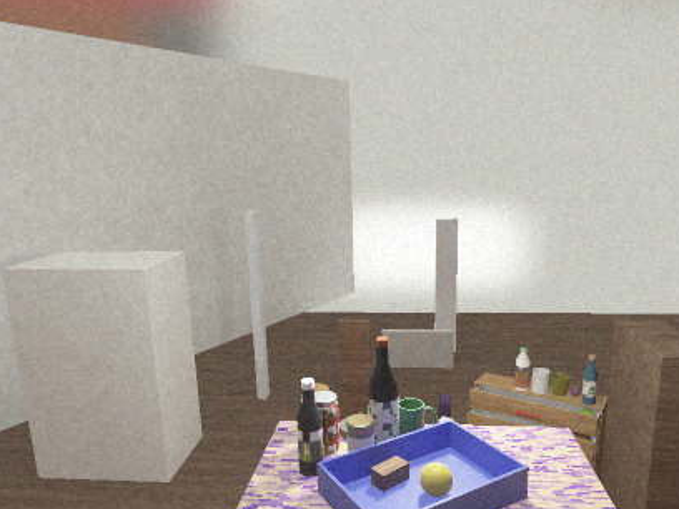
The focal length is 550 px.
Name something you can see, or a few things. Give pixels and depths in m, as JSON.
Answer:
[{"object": "block", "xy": [390, 473], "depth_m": 1.193}, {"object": "bottle", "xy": [310, 431], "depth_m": 1.245}, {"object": "mug", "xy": [411, 416], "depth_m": 1.349}]

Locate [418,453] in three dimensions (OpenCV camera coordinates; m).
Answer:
(0.197, 0.509, 1.319)

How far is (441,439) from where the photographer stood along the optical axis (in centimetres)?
135.0

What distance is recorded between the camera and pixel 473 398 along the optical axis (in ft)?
8.785

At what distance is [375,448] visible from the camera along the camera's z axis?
125.2 cm

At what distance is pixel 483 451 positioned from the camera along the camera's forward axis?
125.4cm

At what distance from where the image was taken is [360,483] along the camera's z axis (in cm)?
122.5

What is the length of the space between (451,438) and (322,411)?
33.9 cm

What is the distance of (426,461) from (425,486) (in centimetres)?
16.2

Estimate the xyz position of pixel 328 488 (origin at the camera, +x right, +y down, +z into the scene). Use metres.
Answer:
(-0.022, 0.518, 1.147)

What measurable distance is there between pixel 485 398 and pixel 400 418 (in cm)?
142.8

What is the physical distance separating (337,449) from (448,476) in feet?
1.074

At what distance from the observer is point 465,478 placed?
1227mm

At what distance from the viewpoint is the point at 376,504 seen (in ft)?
3.752

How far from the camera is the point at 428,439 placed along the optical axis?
132.8cm
